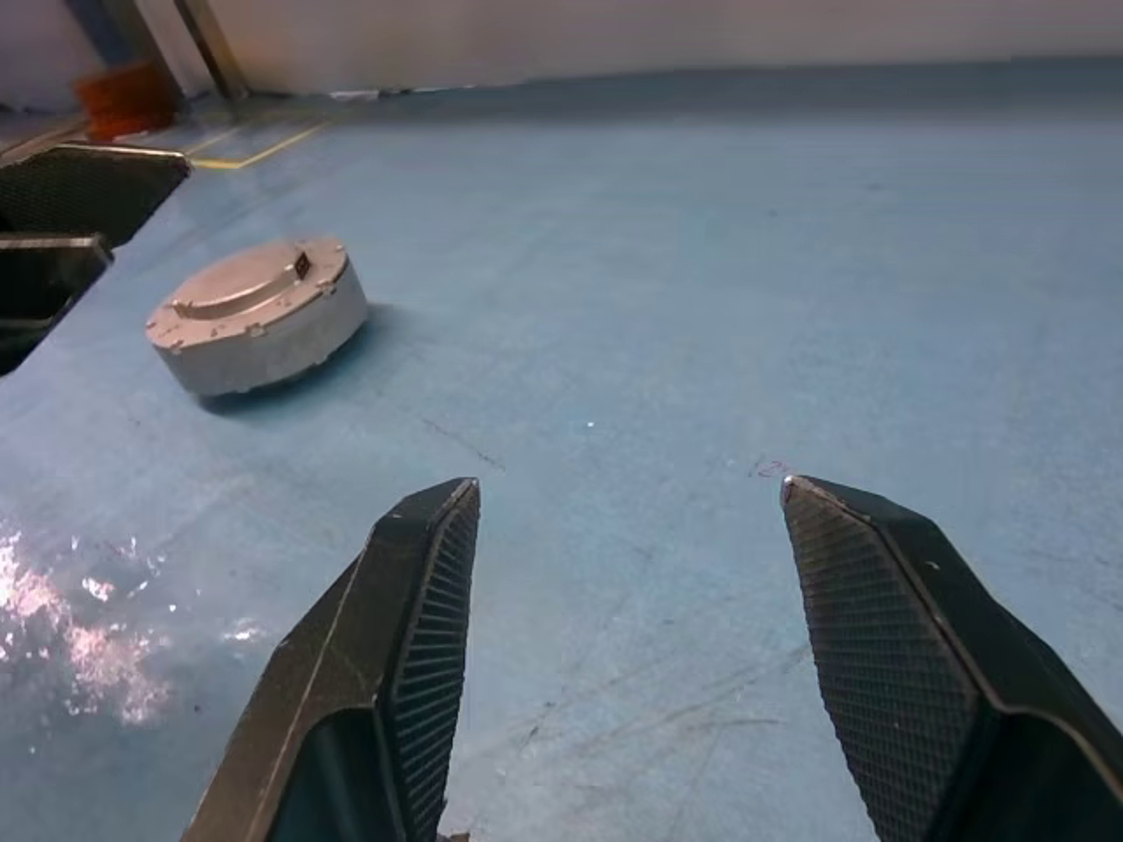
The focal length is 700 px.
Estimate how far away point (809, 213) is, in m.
0.348
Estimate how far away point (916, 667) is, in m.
0.068
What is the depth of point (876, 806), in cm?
7.6
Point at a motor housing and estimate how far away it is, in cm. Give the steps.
Location: (258, 318)
Edges: (162, 358), (357, 275)
Size in pixels = √((357 - 162)² + (358 - 275)²) = 212 px
Physical size ≈ 9.2 cm
Distance = focal length · physical size / size in pixels = 700 · 9.2 / 212 = 30.4 cm
